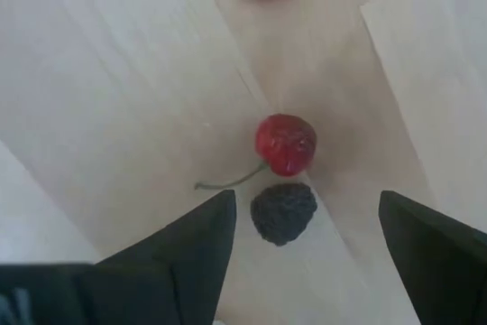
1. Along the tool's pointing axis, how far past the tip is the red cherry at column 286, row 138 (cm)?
About 0.6 cm along the axis.
